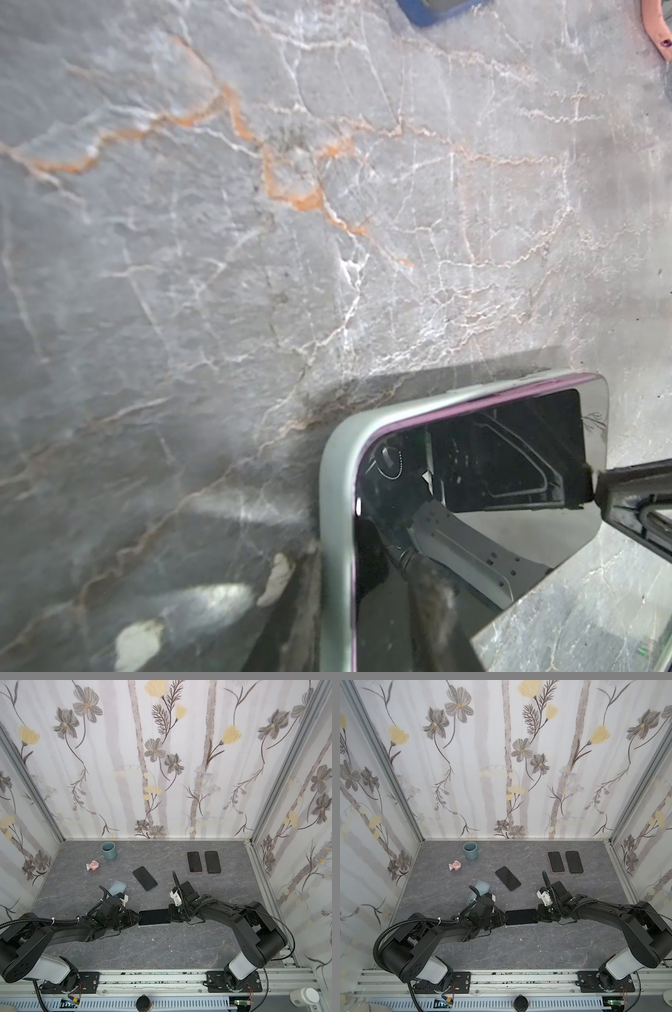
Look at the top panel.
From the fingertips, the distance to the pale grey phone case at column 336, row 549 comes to 0.009 meters.
